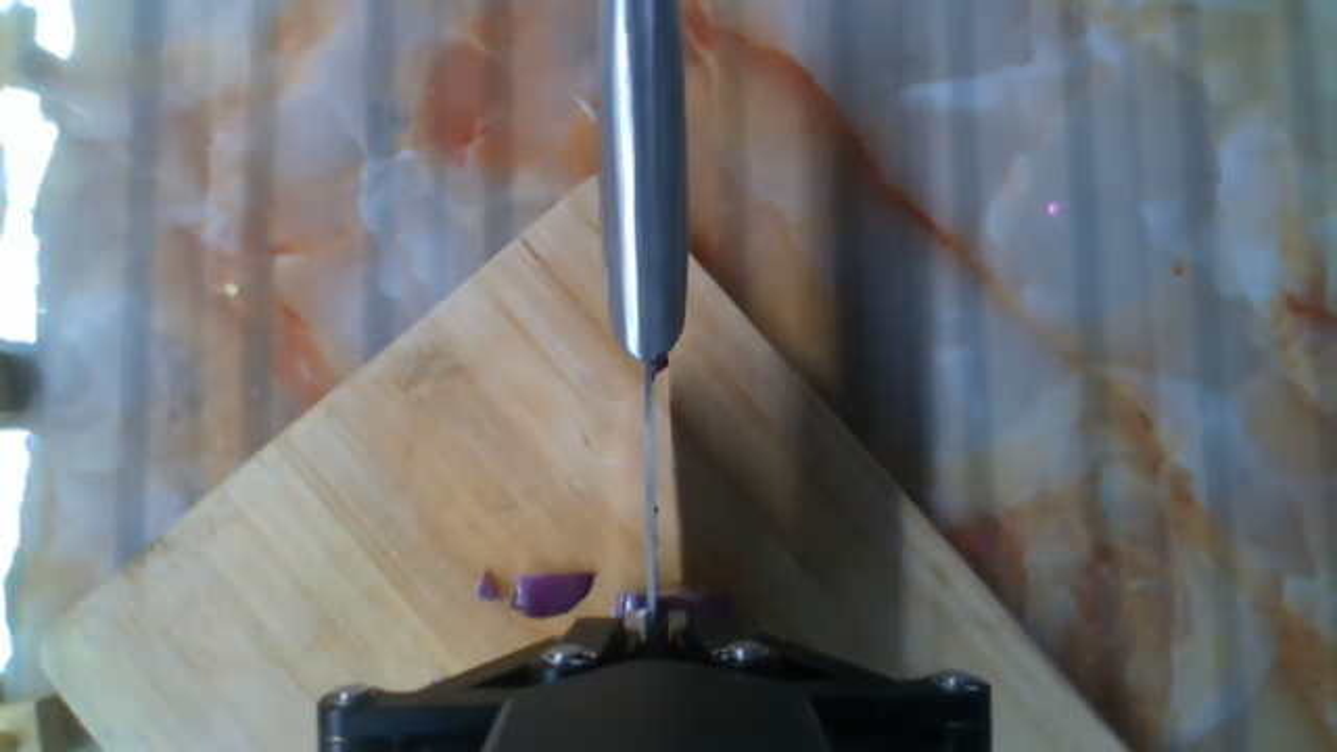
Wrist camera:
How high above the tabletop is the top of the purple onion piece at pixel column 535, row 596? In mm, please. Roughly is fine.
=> Approximately 18 mm
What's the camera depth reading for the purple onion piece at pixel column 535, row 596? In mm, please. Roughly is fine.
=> Approximately 292 mm
